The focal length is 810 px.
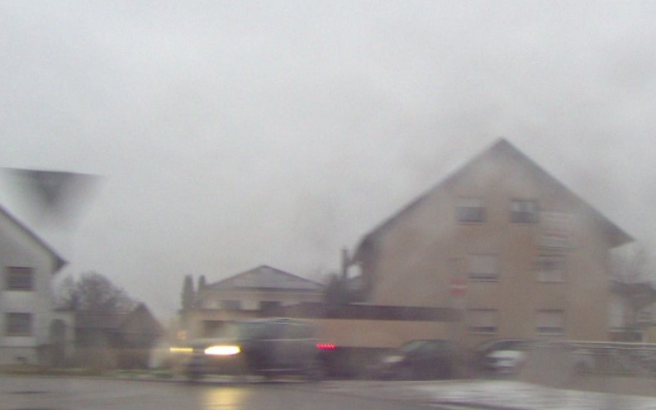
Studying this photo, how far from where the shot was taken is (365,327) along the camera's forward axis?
3110cm

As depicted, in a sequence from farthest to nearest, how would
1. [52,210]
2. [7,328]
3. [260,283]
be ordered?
[260,283], [7,328], [52,210]

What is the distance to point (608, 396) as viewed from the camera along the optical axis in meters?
14.0

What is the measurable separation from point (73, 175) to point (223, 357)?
403 inches

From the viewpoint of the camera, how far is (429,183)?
4107 cm

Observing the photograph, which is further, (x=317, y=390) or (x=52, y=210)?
(x=317, y=390)

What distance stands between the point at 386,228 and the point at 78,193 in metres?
32.1

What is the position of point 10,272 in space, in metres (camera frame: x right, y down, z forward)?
(-19.66, 4.05, 50.65)

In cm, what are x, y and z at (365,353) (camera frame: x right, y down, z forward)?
(139, 530, 2983)

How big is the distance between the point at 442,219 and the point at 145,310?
123 ft

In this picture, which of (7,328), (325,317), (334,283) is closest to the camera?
(325,317)

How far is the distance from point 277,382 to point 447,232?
25204mm

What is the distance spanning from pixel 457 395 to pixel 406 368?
1393 cm

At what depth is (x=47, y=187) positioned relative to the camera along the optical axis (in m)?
9.70

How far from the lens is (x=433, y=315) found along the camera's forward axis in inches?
1270

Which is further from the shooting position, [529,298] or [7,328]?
[7,328]

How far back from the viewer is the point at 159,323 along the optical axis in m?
71.2

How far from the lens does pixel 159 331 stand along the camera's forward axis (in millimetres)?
61954

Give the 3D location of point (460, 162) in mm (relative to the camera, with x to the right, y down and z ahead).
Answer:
(6681, -2003, 41590)

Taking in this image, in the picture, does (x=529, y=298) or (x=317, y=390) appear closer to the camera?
(x=317, y=390)

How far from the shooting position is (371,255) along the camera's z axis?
49398 mm

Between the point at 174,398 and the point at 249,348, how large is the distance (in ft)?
18.5

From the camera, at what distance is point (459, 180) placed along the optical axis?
41878mm
